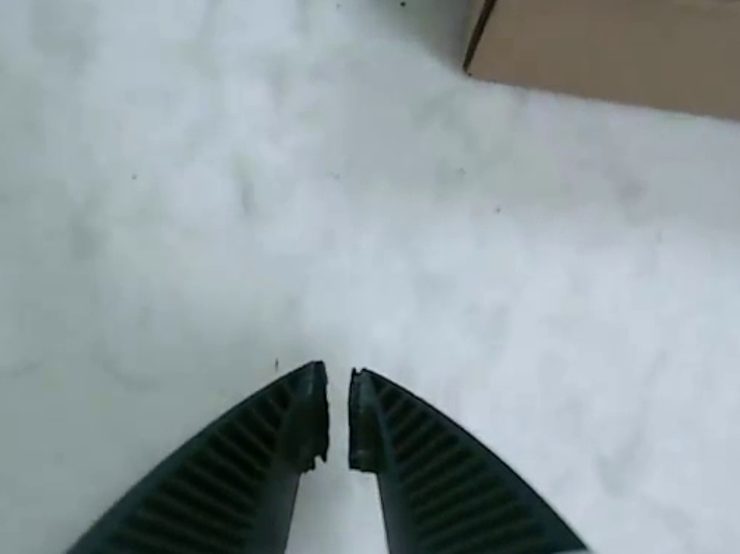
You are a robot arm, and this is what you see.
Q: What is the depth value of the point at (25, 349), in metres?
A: Estimated at 0.137 m.
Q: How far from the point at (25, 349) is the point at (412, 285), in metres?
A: Approximately 0.080 m.
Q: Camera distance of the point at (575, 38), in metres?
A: Approximately 0.121 m.
